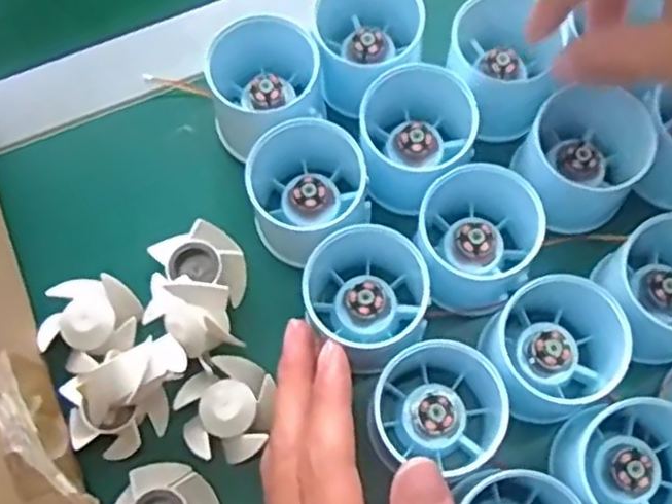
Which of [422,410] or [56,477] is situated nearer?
[56,477]

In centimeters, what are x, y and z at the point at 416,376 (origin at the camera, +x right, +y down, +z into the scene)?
(3.6, 5.6, 33.4)

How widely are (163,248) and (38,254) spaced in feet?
0.223

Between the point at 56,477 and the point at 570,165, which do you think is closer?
the point at 56,477

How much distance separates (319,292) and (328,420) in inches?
3.52

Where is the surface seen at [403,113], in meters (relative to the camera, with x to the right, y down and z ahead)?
(0.033, -0.068, 0.364)

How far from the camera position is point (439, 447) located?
1.020 ft

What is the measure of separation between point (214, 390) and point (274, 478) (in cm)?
6.3

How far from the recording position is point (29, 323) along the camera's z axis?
1.098 ft

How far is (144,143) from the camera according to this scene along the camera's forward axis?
1.267 feet

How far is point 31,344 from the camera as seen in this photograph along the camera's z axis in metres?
0.323

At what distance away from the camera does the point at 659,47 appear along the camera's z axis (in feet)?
0.829

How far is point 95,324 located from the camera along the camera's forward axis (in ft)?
1.090

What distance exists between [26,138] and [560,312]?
0.277m

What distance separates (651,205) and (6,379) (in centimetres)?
28.8

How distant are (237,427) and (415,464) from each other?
0.103m

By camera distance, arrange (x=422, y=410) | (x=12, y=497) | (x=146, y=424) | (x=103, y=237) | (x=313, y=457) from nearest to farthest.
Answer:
(x=12, y=497)
(x=313, y=457)
(x=422, y=410)
(x=146, y=424)
(x=103, y=237)

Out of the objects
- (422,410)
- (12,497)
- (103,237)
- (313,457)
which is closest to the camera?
(12,497)

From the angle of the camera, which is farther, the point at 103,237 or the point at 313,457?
the point at 103,237

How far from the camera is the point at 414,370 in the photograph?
0.333 m

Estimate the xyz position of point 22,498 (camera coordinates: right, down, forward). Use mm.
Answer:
(-99, 78, 237)

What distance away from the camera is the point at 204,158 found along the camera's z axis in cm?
38.1

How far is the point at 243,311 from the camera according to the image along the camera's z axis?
13.71 inches
